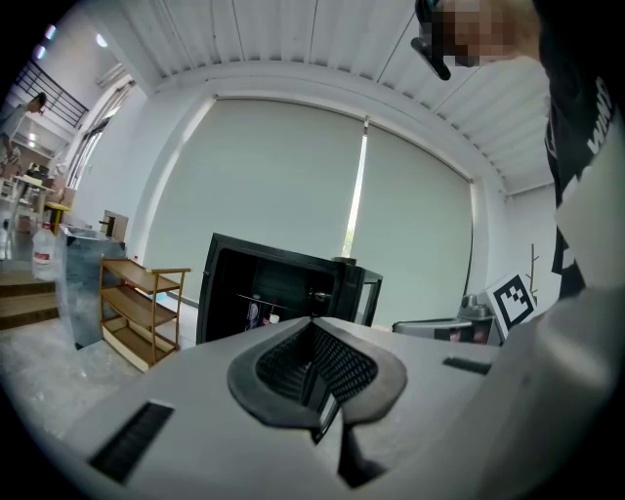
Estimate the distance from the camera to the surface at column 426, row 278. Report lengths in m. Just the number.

1.32

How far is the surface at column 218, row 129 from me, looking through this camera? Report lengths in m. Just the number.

1.15

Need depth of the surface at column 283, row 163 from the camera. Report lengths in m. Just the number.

1.21

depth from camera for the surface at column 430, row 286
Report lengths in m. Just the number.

1.32

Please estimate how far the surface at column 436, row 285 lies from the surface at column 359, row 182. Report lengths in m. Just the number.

1.39

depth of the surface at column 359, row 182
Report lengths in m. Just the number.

1.28

